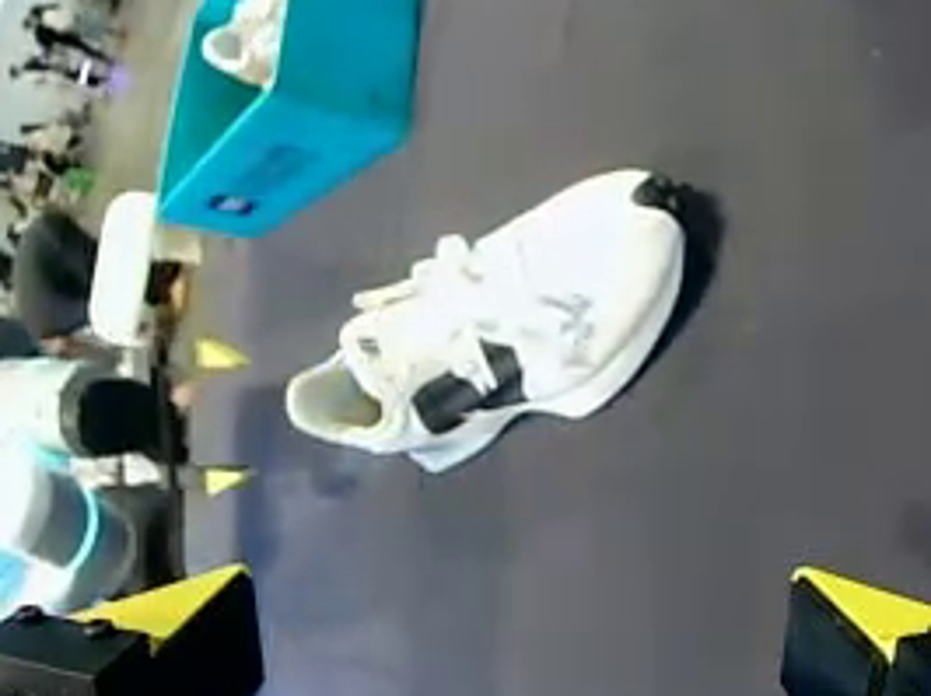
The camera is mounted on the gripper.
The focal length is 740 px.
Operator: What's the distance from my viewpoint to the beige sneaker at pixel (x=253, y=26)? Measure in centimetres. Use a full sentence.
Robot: Along the camera's viewing axis, the beige sneaker at pixel (x=253, y=26) is 75 centimetres out.
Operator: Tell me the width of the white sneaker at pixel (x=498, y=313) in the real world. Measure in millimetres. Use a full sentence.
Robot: A grasp on the white sneaker at pixel (x=498, y=313) requires a jaw opening of about 112 millimetres.
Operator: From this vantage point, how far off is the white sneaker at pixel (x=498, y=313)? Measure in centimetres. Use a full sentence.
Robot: The distance from the camera to the white sneaker at pixel (x=498, y=313) is 39 centimetres.
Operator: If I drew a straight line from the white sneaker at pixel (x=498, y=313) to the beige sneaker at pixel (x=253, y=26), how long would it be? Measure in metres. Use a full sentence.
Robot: In the real scene, the white sneaker at pixel (x=498, y=313) and the beige sneaker at pixel (x=253, y=26) are separated by 0.57 metres, point to point.
